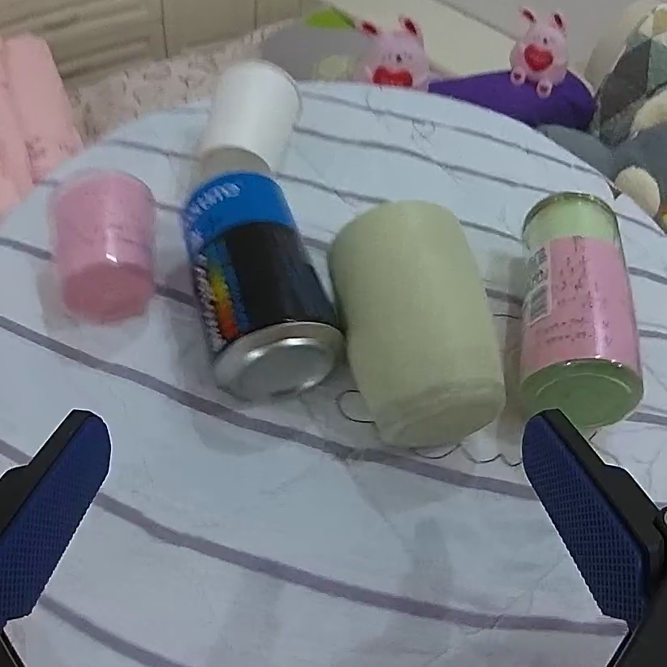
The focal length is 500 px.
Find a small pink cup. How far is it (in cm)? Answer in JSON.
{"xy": [103, 244], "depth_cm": 24.7}
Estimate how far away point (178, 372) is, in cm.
25.4
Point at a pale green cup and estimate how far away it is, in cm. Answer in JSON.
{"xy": [418, 321], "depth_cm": 21.4}
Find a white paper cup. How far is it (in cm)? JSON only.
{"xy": [251, 112], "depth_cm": 33.1}
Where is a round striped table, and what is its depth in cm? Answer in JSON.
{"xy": [324, 589], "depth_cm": 18.2}
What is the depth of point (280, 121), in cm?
34.8
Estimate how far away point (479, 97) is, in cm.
78.3
